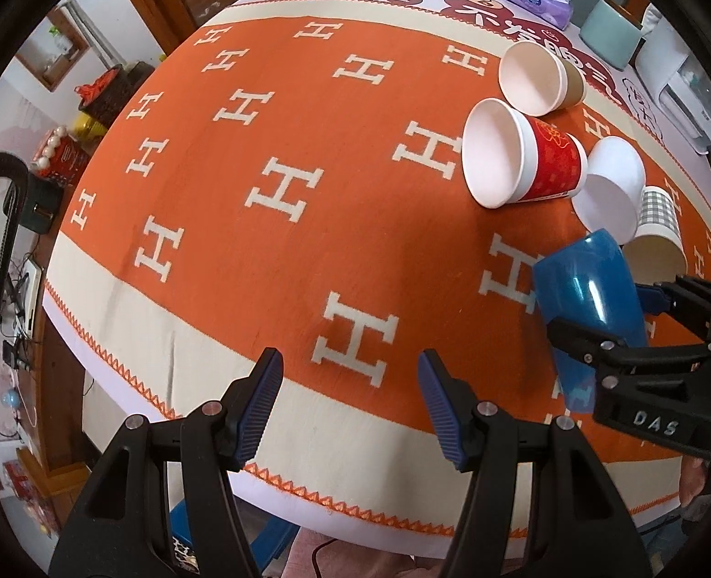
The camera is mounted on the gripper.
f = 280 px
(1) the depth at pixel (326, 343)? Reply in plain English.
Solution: The camera is separated from pixel (326, 343) by 17.4 centimetres.
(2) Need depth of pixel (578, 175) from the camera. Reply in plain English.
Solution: From the viewpoint of this photo, pixel (578, 175) is 13.6 centimetres away.
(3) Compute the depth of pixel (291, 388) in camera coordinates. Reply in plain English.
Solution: Pixel (291, 388) is at a depth of 17.1 centimetres.
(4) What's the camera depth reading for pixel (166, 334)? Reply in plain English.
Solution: The range from the camera to pixel (166, 334) is 18.0 centimetres.
